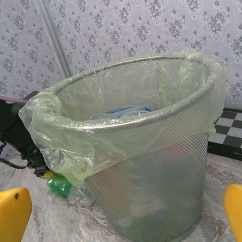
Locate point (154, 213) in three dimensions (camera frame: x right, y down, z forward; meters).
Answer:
(0.051, 0.138, 0.291)

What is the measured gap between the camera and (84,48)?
0.835 meters

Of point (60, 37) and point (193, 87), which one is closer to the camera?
point (193, 87)

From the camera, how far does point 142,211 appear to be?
28.9cm

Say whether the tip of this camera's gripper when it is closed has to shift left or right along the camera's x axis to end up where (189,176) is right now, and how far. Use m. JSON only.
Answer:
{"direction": "right", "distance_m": 0.095}

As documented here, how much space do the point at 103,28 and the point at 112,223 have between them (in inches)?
25.74

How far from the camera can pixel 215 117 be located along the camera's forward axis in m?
0.249

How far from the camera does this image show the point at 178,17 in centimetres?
56.9

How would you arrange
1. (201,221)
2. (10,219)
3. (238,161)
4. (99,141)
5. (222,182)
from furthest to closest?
1. (238,161)
2. (222,182)
3. (201,221)
4. (99,141)
5. (10,219)

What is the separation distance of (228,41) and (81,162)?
0.523 m

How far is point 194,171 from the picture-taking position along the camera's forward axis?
28.0cm

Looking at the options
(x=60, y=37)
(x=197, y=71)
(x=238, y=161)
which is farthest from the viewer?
(x=60, y=37)

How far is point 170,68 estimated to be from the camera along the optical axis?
377mm

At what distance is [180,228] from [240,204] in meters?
0.297

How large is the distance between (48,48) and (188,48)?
0.604 meters

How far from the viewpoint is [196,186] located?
30.5 cm

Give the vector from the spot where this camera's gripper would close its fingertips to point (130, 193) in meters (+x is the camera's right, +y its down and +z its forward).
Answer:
(0.010, 0.062, 0.172)

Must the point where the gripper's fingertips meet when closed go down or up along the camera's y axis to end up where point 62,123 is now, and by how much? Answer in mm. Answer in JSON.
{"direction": "up", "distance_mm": 33}

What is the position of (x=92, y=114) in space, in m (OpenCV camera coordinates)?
(-0.058, -0.014, 0.410)

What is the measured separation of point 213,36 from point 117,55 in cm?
34.9

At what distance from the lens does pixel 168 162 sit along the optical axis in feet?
0.790

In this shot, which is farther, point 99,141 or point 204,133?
point 204,133

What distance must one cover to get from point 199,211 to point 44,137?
0.299m

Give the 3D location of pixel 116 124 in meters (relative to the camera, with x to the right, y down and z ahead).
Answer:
(-0.004, 0.003, 0.195)

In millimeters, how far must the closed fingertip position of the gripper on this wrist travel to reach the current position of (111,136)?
110

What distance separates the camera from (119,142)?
206mm

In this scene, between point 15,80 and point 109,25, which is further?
point 15,80
